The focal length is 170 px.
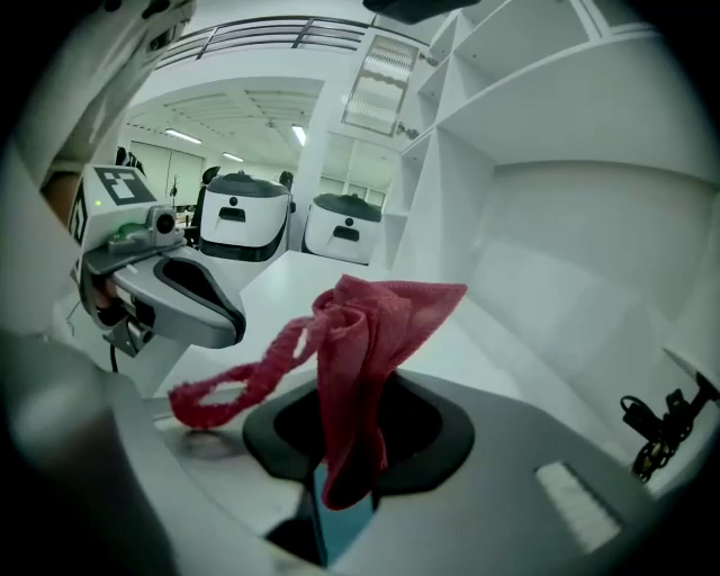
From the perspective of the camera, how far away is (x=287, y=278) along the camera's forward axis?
1.447 ft

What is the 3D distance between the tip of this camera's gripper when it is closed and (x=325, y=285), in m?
0.377

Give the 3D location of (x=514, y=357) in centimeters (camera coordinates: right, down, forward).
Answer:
(31.7, 15.7, 27.0)

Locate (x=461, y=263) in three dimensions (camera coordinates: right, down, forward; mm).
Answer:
(307, -59, 487)

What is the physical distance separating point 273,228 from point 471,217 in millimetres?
1035

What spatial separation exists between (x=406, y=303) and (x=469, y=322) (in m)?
0.433

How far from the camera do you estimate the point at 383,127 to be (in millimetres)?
514

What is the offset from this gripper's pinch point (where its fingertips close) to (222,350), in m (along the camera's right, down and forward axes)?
(-0.188, 0.040, 0.078)

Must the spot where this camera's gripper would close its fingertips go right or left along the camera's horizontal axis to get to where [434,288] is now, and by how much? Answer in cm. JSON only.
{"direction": "right", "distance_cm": 5.1}

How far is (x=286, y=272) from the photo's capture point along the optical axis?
470 millimetres

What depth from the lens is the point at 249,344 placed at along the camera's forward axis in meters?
0.212

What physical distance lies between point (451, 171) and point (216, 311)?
53.0 centimetres

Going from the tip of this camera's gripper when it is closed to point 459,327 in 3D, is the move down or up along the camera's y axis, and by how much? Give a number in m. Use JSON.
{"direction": "down", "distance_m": 0.075}

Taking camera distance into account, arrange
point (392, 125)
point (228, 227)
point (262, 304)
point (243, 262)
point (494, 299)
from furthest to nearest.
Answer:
point (243, 262) → point (228, 227) → point (392, 125) → point (494, 299) → point (262, 304)

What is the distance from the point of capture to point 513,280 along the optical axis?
33.9 cm

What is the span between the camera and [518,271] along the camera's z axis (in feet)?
1.080

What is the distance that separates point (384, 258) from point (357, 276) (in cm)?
17.4

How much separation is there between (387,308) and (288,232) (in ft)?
4.260

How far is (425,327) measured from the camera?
9.4 cm

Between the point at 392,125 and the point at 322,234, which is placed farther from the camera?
the point at 322,234

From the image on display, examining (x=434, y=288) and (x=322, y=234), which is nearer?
(x=434, y=288)

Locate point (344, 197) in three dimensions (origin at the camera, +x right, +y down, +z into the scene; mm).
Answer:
(-118, -525, 975)

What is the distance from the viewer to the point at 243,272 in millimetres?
932

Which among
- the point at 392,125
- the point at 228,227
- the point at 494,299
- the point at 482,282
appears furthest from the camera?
the point at 228,227

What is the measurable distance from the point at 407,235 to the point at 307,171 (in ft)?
5.350

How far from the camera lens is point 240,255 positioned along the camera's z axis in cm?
89.6

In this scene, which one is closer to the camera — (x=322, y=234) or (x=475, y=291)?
(x=475, y=291)
